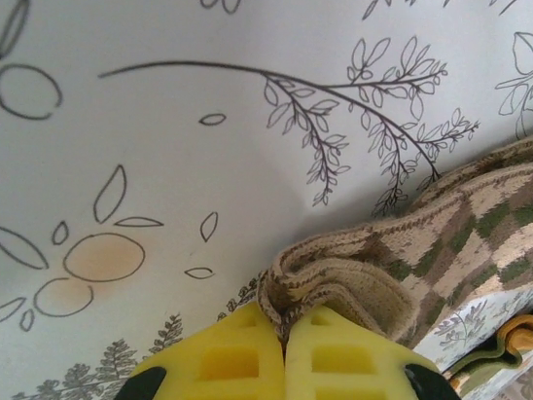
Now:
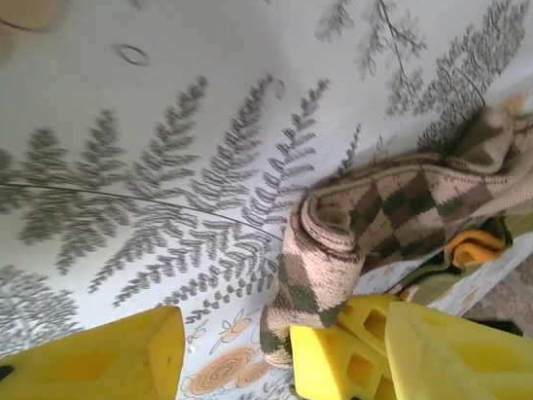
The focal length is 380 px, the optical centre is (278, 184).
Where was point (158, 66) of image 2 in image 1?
[221, 274]
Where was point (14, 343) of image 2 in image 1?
out of view
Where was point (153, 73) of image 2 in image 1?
[216, 280]
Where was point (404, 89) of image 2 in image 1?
hidden
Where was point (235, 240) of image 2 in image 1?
hidden
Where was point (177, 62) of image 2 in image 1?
[238, 267]
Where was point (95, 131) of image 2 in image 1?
[163, 332]
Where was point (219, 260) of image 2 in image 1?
hidden
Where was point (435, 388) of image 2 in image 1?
on the gripper
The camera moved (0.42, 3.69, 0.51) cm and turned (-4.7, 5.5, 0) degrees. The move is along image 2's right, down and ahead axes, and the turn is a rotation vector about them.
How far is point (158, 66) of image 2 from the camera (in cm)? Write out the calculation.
Match in image 1: (221, 274)
Lens distortion: small
Without the rotation = (221, 274) rotated by (4.7, -5.5, 0) degrees = (184, 243)
Disparity in y = 243 − 66 = 177 px
Pixels from centre = 243 − 184 = 59 px
Depth = (focal length × move down − pixels from centre × move ahead) ÷ disparity = (380 × 3.69 − 59 × 0.51) ÷ 177 = (1402.2 − 30.09) ÷ 177 = 1372.11 ÷ 177 = 7.8 cm
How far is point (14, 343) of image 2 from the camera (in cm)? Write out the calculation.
Match in image 1: out of view, so can't triangulate
Depth ≈ 10.3 cm
